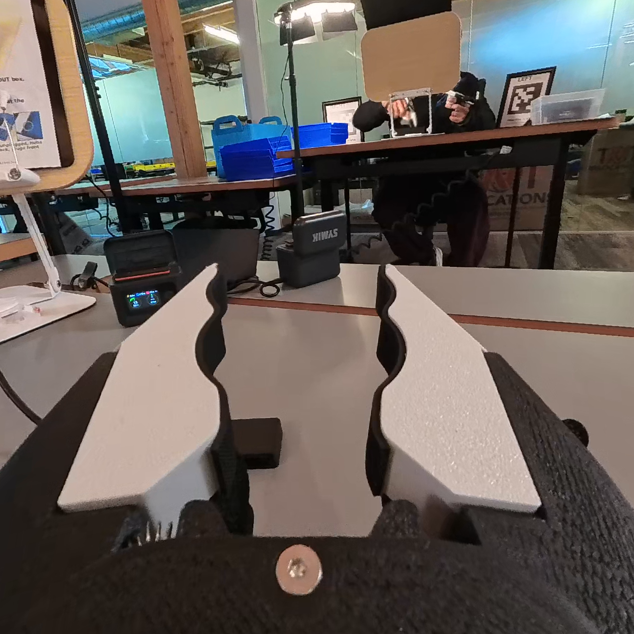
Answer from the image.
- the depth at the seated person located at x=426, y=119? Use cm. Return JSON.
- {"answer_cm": 147.3}
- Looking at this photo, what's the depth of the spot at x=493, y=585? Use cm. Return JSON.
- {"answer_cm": 5.1}
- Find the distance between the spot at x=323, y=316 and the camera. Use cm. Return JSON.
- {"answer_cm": 40.5}
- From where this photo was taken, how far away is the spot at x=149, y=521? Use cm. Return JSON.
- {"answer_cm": 6.4}
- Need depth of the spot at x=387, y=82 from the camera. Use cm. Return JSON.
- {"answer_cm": 141.7}
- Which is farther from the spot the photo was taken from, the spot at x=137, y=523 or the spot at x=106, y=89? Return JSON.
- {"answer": "spot at x=106, y=89"}
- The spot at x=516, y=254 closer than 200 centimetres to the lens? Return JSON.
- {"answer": false}
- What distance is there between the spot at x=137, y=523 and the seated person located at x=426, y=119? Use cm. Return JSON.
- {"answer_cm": 167.9}
